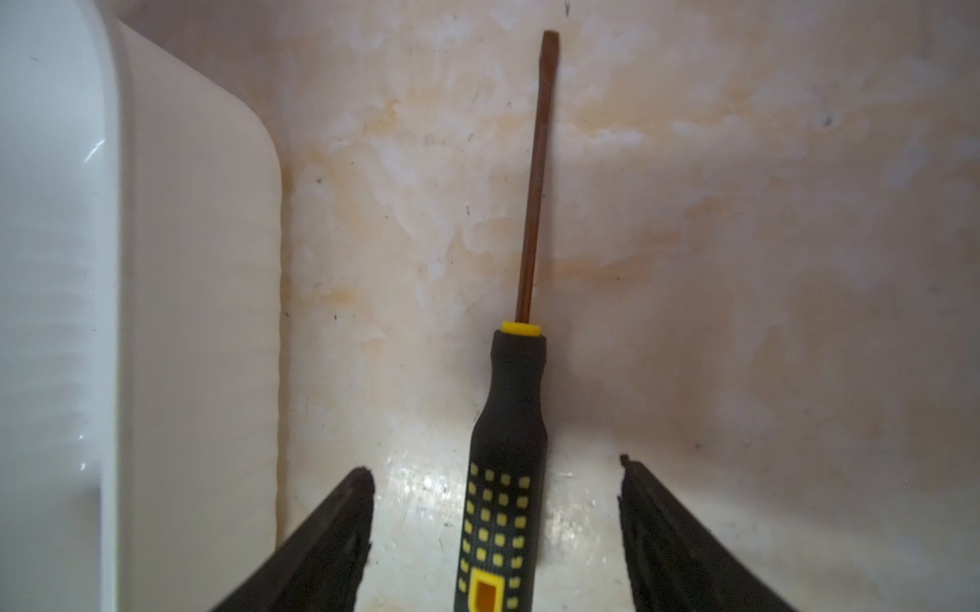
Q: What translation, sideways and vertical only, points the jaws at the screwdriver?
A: right by 6 mm and up by 5 mm
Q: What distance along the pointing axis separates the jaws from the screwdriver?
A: 14 mm
